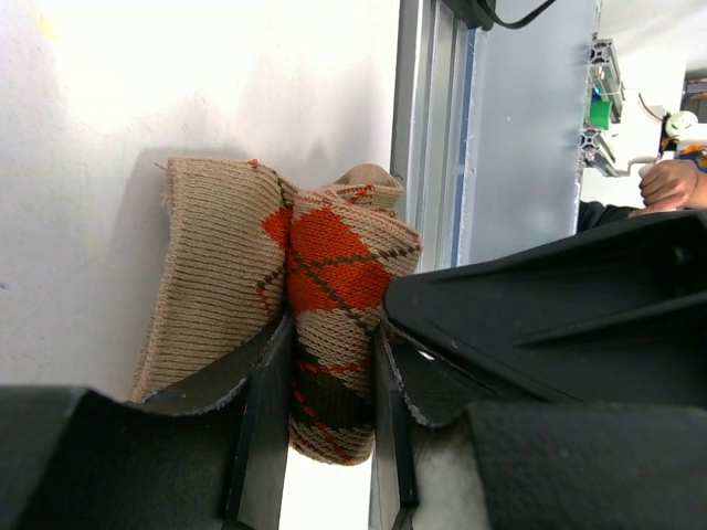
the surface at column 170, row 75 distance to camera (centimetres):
11.6
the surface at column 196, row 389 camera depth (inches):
3.1
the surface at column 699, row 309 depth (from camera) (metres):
0.098
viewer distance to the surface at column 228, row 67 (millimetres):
130
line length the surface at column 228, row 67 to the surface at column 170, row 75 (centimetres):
2.0
